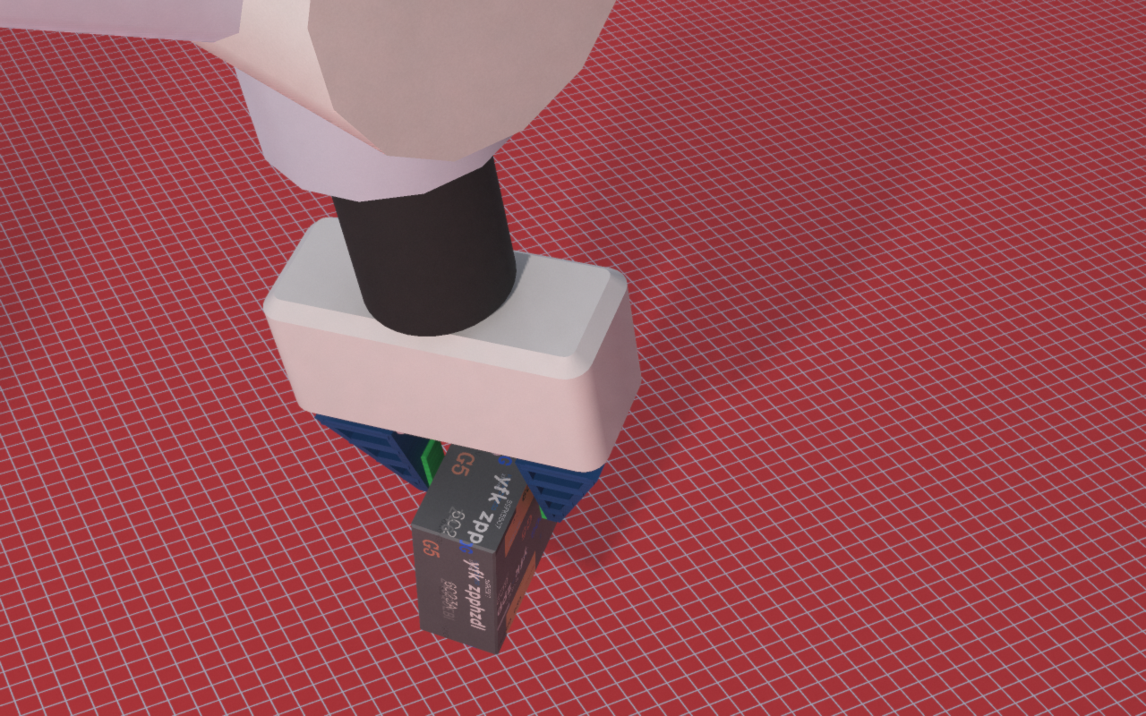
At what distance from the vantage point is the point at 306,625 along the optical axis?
0.787 meters

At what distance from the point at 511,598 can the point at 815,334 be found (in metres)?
0.328

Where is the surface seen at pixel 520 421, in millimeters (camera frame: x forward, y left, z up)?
(594, 16, -20)

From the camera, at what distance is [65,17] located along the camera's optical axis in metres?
0.423

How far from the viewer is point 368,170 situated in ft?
1.657

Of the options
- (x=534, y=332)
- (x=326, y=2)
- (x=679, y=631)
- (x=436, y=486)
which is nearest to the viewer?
(x=326, y=2)

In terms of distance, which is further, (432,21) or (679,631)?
(679,631)

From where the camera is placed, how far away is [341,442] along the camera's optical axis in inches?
34.84

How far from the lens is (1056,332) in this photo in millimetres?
958

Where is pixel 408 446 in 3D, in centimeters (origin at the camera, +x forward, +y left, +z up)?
(65.2, 5.6, -3.0)

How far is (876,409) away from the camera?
35.67 inches

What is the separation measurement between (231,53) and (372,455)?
221 mm

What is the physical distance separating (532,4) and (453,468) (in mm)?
218

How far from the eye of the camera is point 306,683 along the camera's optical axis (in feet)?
2.495

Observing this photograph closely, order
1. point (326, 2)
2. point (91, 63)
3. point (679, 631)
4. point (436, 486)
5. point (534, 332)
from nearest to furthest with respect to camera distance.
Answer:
point (326, 2), point (534, 332), point (436, 486), point (679, 631), point (91, 63)

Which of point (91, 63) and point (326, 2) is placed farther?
point (91, 63)

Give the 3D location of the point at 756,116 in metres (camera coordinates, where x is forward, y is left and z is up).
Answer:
(1.137, -0.108, 0.142)

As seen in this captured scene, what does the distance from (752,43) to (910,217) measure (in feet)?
0.723

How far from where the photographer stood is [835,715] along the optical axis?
0.747 meters

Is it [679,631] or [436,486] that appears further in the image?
[679,631]

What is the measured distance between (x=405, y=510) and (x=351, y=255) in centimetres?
29.4

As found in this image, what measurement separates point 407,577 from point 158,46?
528 mm

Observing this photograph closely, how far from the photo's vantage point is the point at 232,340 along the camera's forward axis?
950 mm
